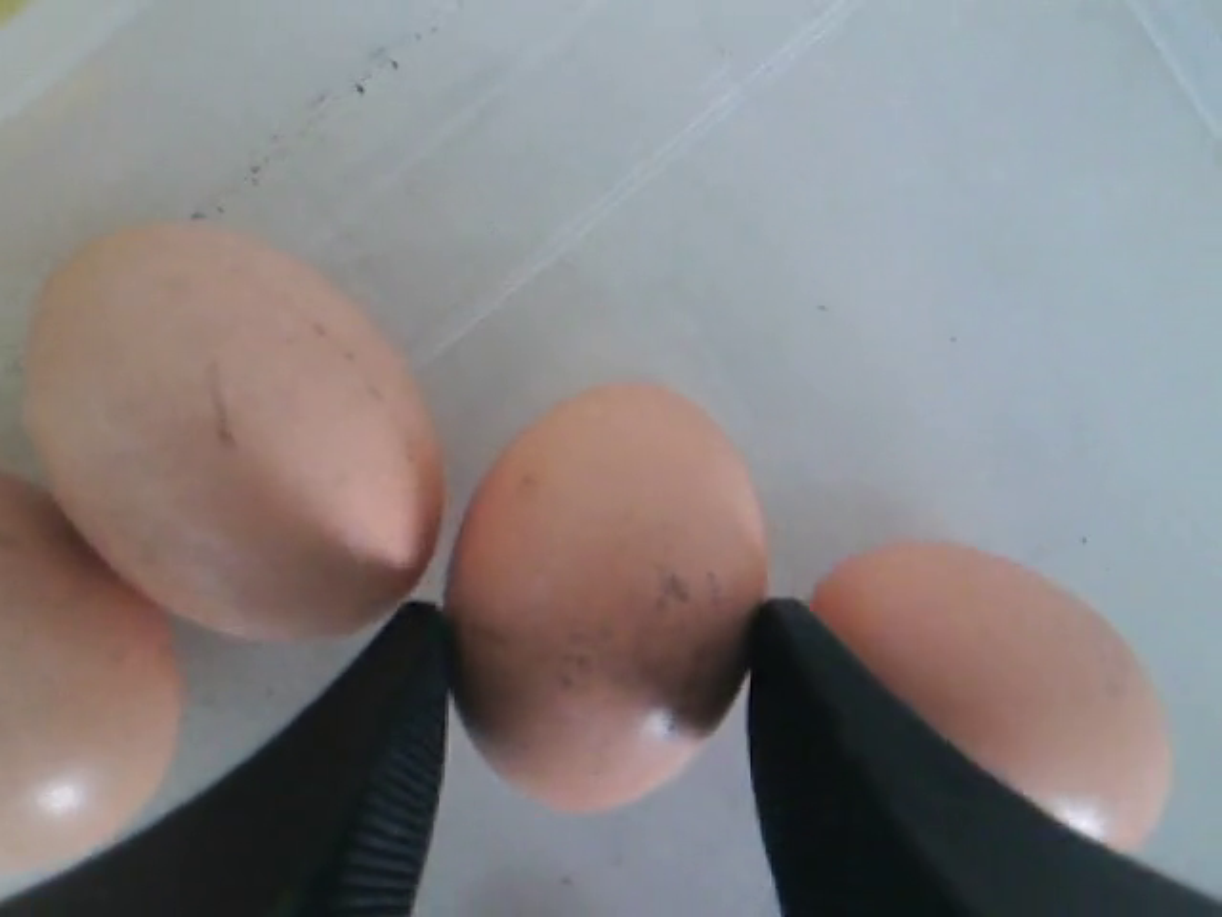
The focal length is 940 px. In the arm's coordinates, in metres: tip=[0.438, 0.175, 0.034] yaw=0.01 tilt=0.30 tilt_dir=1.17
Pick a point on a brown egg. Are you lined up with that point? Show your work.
Brown egg: at (231, 430)
Spot straight below the gripper: (604, 670)
Error right in the image: about -0.043 m
Error up in the image: about 0.030 m
Image right, in the arm's axes = (cos(yaw), sin(yaw)) = (cos(0.01), sin(0.01)) = (1.000, 0.010)
Image up, in the arm's axes = (-sin(yaw), cos(yaw)) = (-0.010, 1.000)
Move = error right * image right + error up * image up = -0.043 * (1.000, 0.010) + 0.030 * (-0.010, 1.000) = (-0.043, 0.030) m
New position = tip + move = (0.438, 0.175) + (-0.043, 0.030) = (0.395, 0.205) m
Distance to move = sqrt((-0.043)^2 + 0.030^2) = 0.052 m
Lined up (within 0.02 m)? 0.052 >= 0.02, so no
